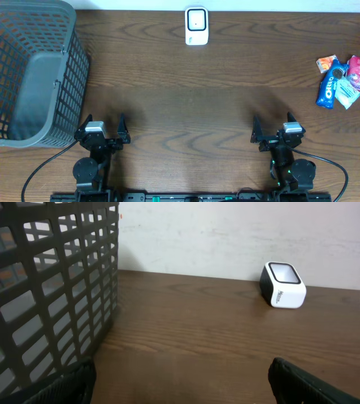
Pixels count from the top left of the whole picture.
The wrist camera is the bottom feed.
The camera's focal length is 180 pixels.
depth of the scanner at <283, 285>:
45.3 centimetres
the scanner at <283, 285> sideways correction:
right by 25.5 centimetres
